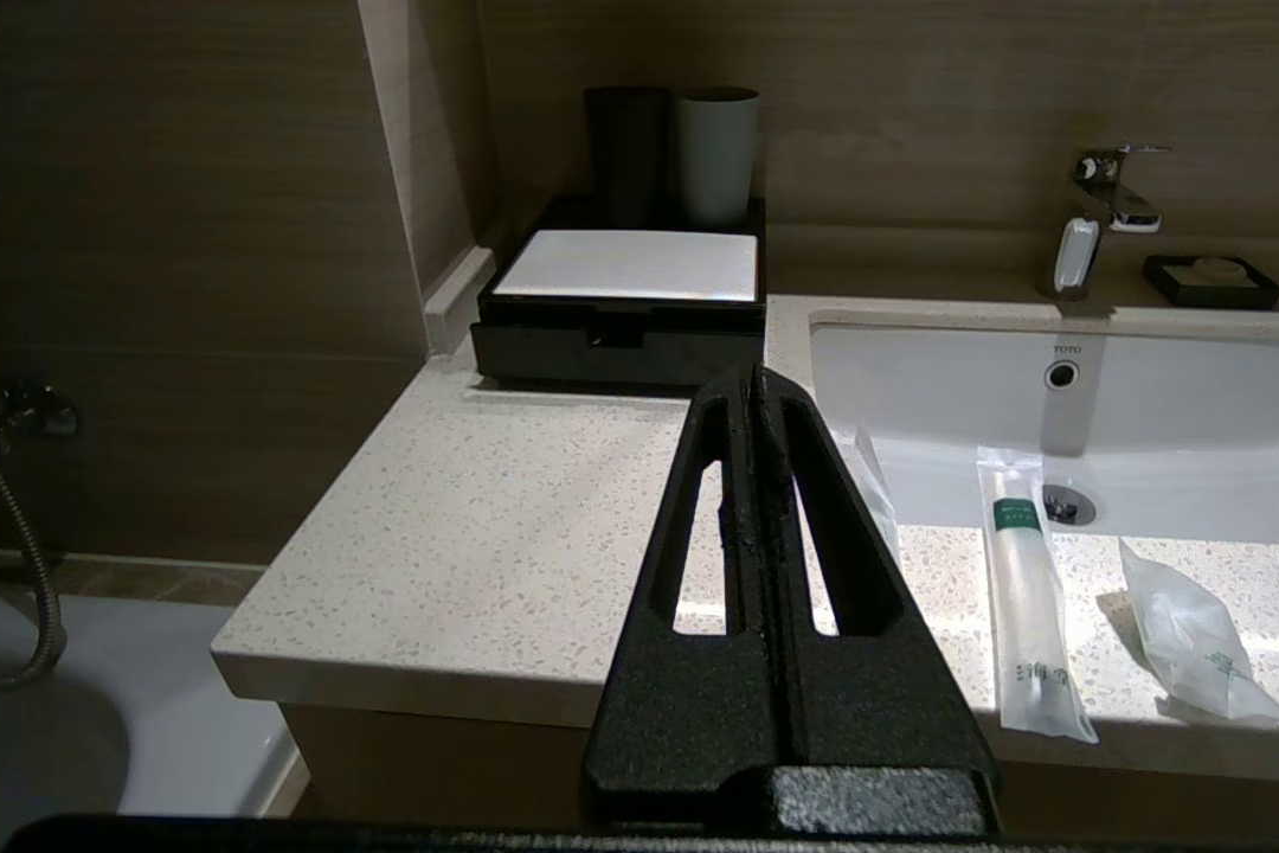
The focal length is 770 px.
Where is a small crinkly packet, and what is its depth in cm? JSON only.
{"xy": [1199, 641], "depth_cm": 35.1}
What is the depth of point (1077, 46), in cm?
67.0
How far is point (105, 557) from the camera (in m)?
0.82
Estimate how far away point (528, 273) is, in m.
0.61
